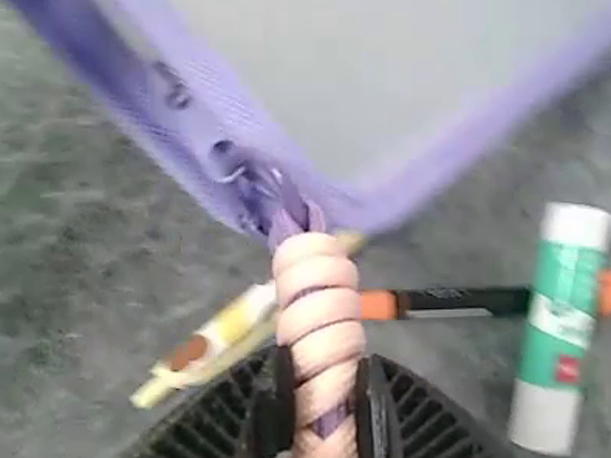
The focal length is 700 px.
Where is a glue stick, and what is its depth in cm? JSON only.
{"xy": [573, 228], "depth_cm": 22.9}
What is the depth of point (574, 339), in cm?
22.9
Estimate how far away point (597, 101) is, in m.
0.286
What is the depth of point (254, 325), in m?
0.228
